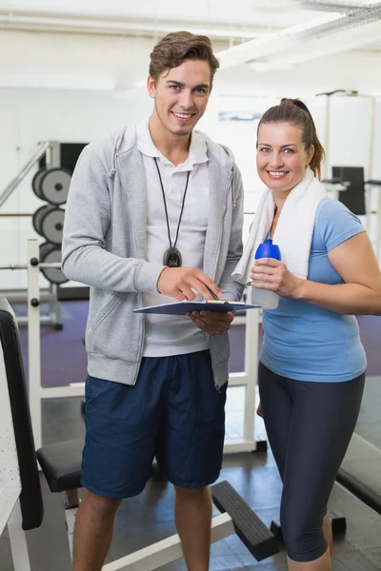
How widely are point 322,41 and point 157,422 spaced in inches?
230

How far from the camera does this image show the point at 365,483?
10.0 feet

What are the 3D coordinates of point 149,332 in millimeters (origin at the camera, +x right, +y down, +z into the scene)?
(-108, 123, 1811)

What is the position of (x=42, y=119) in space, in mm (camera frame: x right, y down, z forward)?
(-1641, -1842, 7699)

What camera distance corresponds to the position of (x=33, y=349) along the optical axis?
3139mm

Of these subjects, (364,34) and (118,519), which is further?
(364,34)

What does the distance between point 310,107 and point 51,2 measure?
397cm

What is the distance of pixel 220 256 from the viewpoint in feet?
6.13

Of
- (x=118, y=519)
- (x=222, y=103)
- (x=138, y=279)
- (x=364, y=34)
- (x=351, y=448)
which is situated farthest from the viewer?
(x=222, y=103)

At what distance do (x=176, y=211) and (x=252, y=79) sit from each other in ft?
20.2

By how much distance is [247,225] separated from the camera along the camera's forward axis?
3852 mm

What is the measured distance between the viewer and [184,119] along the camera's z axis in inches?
67.8

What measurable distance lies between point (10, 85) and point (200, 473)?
19.9ft

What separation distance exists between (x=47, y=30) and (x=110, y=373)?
6422 mm

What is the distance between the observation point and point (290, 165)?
1.70m

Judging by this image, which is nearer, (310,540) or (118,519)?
(310,540)

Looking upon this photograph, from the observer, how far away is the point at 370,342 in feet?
19.9

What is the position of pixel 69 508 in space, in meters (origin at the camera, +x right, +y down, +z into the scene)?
(-0.36, 0.65, 2.04)

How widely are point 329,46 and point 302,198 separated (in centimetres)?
569

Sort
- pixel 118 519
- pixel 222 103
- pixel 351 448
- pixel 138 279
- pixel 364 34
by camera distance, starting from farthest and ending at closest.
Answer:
1. pixel 222 103
2. pixel 364 34
3. pixel 351 448
4. pixel 118 519
5. pixel 138 279

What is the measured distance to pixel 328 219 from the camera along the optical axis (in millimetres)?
1631

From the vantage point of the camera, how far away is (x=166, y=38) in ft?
5.56

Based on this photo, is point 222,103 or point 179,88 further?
point 222,103
